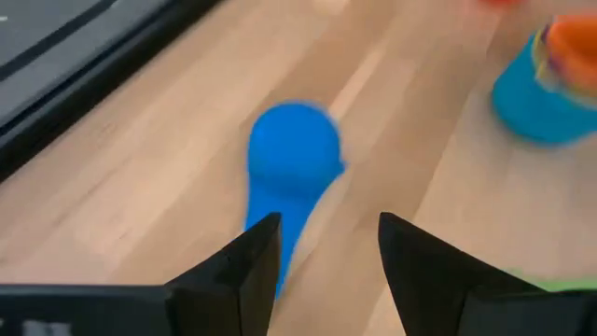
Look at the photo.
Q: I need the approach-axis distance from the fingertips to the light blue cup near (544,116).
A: 12.5cm
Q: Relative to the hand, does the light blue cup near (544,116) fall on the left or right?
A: right
